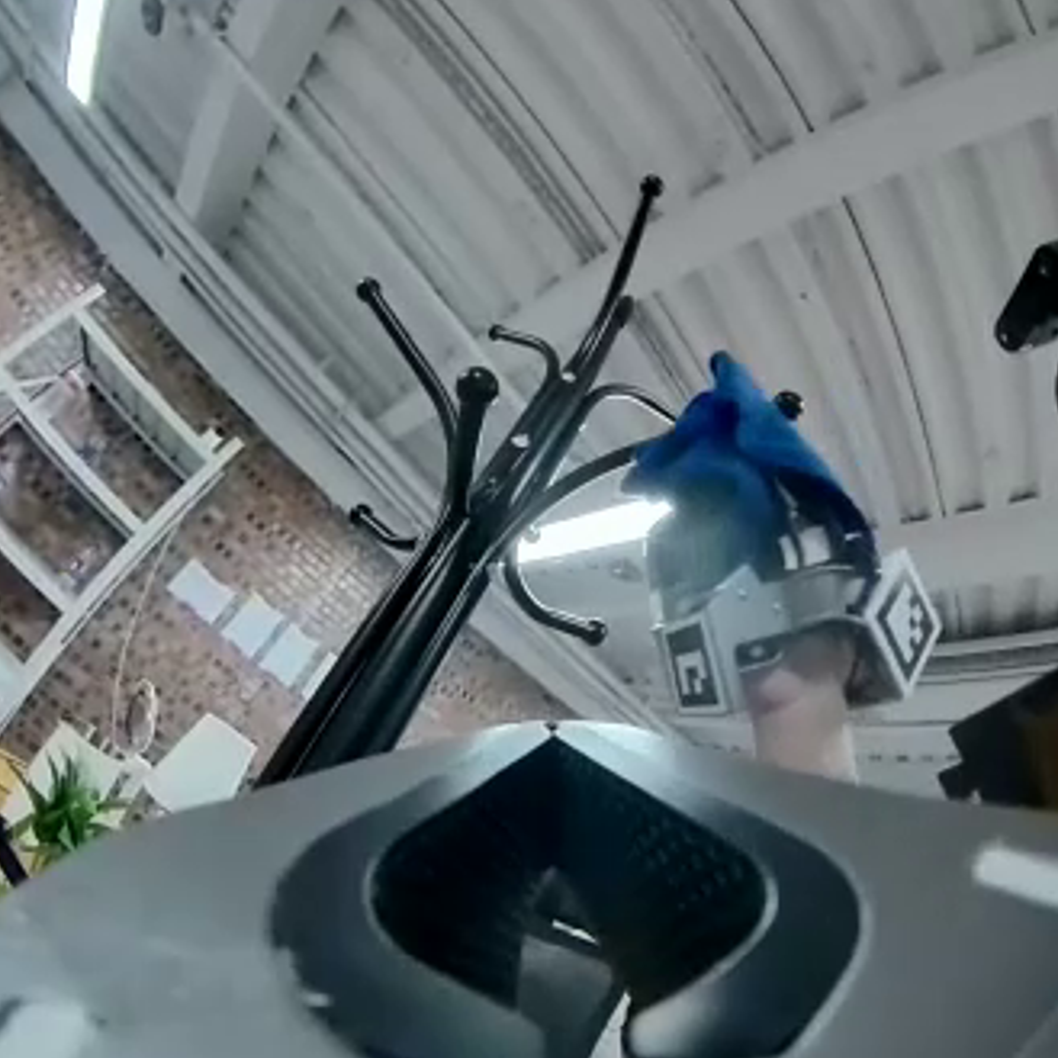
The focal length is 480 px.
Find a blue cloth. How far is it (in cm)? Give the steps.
Location: (731, 464)
Opposite edges: (710, 540), (798, 437)
Apparent size = sqrt((798 - 710)**2 + (540 - 437)**2) = 135 px
Real size ~ 7.9 cm
Depth = focal length * real size / apparent size = 480 * 7.9 / 135 = 28.1 cm
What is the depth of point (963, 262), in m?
1.232
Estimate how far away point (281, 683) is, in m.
2.467
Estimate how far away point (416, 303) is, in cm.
236.3
